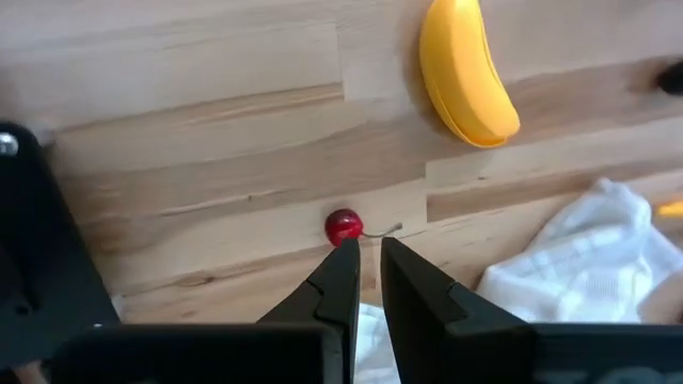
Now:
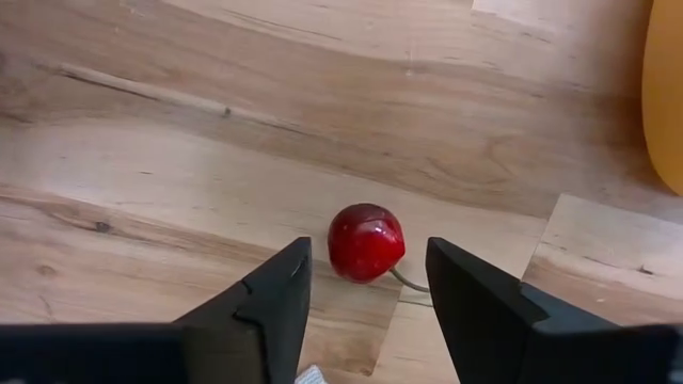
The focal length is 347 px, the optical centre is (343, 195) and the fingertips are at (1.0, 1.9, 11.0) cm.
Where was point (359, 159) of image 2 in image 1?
[324, 190]
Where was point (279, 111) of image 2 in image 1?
[274, 185]
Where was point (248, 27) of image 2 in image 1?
[236, 156]
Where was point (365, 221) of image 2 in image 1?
[340, 219]
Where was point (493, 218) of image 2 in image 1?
[398, 187]
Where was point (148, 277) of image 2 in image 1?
[241, 293]
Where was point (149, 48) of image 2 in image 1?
[198, 185]
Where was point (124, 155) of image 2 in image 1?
[208, 239]
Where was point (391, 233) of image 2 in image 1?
[354, 218]
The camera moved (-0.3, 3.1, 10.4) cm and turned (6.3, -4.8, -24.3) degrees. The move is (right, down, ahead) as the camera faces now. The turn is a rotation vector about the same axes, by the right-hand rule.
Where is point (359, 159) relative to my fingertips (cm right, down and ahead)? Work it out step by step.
In image 1: (324, 190)
Lens distortion: small
With the camera's turn undone = (324, 190) rotated by (-6.3, 4.8, 24.3) degrees = (348, 226)
Parallax in y = 226 - 159 = 67 px
Pixels from centre = 226 - 195 = 31 px
Depth = (focal length * move down - pixels from centre * move ahead) / parallax = (347 * 3.1 - 31 * 10.4) / 67 = (1075.7 - 322.4) / 67 = 753.3 / 67 = 11.2 cm
Right of the camera = (x - centre x) * depth / focal length = (359 - 343) * 11.2 / 347 = 0.5 cm
Down from the camera = (y - centre y) * depth / focal length = (159 - 195) * 11.2 / 347 = -1.2 cm
From the fingertips = (right, down, depth) - fingertips = (0.5, -1.2, 11.2) - (1.0, 1.9, 11.0) = (-0.5, -3.1, 0.2) cm
If I closed now, would that point be between the fingertips? no
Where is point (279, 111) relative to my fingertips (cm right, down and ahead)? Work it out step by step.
In image 1: (274, 185)
Lens distortion: small
With the camera's turn undone = (274, 185) rotated by (-6.3, 4.8, 24.3) degrees = (305, 201)
Parallax in y = 201 - 111 = 90 px
Pixels from centre = 201 - 195 = 6 px
Depth = (focal length * move down - pixels from centre * move ahead) / parallax = (347 * 3.1 - 6 * 10.4) / 90 = (1075.7 - 62.4) / 90 = 1013.3 / 90 = 11.3 cm
Right of the camera = (x - centre x) * depth / focal length = (279 - 343) * 11.3 / 347 = -2.1 cm
Down from the camera = (y - centre y) * depth / focal length = (111 - 195) * 11.3 / 347 = -2.7 cm
From the fingertips = (right, down, depth) - fingertips = (-2.1, -2.7, 11.3) - (1.0, 1.9, 11.0) = (-3.1, -4.6, 0.3) cm
If I closed now, would that point be between the fingertips? no
